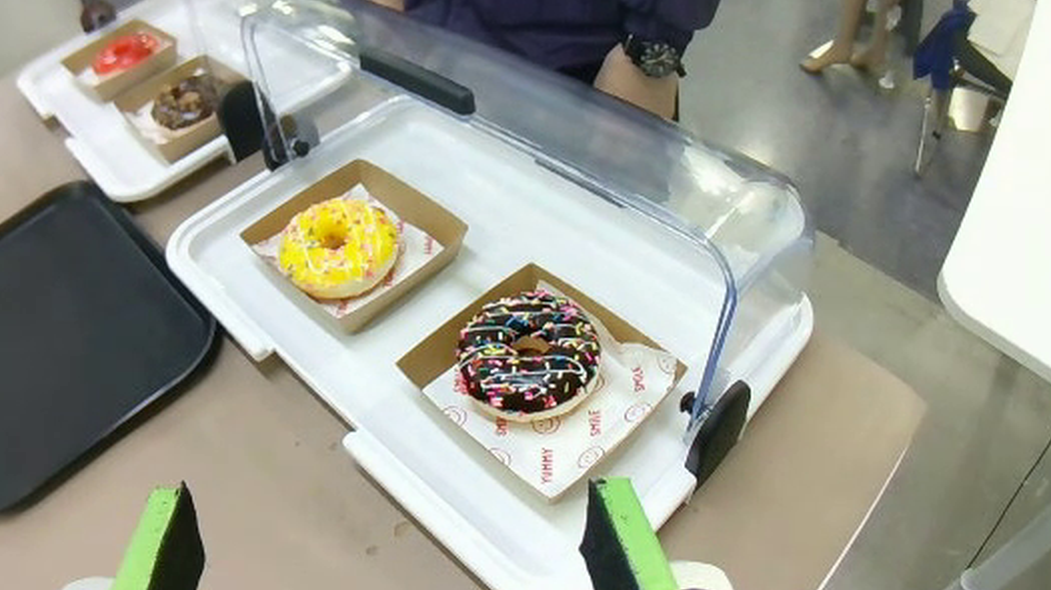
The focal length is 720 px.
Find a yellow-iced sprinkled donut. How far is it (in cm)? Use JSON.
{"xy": [341, 245], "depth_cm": 56.7}
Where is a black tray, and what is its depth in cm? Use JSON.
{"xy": [51, 335], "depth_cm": 57.0}
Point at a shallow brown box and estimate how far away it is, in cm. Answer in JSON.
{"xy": [421, 211], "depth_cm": 58.9}
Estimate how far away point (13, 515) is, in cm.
44.8
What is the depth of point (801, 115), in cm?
215.7
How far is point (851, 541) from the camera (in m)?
0.376
